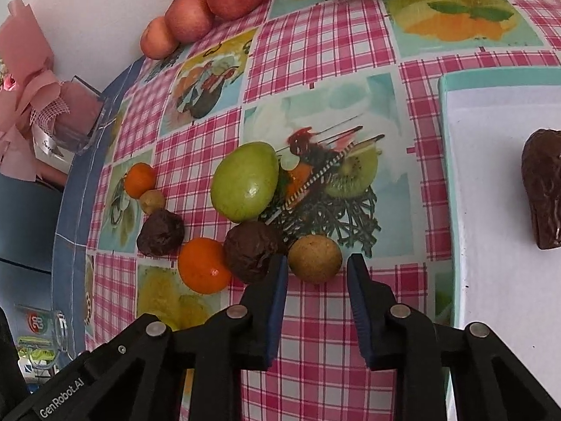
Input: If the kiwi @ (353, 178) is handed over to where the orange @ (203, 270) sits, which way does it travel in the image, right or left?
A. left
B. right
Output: A
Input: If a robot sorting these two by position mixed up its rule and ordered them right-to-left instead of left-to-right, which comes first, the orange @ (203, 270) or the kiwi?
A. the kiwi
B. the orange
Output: A
